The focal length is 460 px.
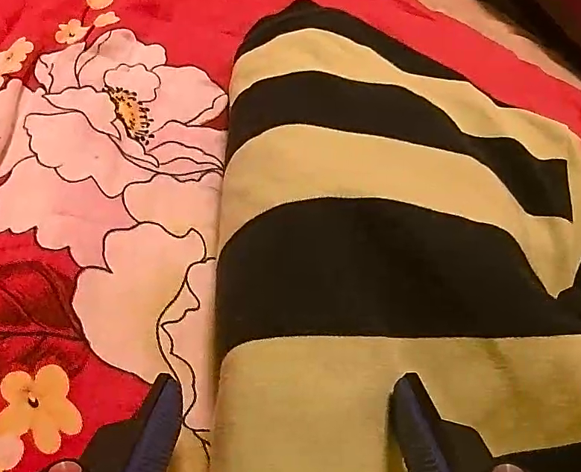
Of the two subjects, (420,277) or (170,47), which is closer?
(420,277)

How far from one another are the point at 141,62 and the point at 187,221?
0.11 metres

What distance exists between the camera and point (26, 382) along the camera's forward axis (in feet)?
0.42

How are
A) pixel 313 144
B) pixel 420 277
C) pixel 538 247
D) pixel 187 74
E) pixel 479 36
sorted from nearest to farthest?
pixel 420 277 < pixel 313 144 < pixel 538 247 < pixel 187 74 < pixel 479 36

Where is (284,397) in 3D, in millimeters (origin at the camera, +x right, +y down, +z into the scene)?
(-1, 39, 106)

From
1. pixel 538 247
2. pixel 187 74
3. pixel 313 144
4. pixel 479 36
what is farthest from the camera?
pixel 479 36

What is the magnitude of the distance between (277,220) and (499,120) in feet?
0.51

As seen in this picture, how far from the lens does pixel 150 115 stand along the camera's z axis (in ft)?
0.71

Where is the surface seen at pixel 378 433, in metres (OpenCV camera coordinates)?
(0.023, 0.050, 0.108)

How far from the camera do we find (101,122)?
201mm

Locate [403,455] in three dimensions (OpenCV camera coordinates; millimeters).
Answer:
(28, 53, 100)

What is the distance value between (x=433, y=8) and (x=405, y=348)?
1.646ft

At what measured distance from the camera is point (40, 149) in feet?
0.60

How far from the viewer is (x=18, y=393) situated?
0.12m

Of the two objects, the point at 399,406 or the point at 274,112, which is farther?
the point at 274,112

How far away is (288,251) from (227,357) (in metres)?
0.03

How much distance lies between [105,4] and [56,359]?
0.730ft

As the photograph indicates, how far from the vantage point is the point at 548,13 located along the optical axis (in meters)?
0.58

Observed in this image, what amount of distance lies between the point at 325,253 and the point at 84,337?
0.292ft

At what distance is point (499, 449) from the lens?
121 millimetres

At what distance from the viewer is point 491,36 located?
52.2 cm

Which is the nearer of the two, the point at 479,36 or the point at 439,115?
the point at 439,115

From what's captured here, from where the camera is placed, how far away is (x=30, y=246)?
0.16 m
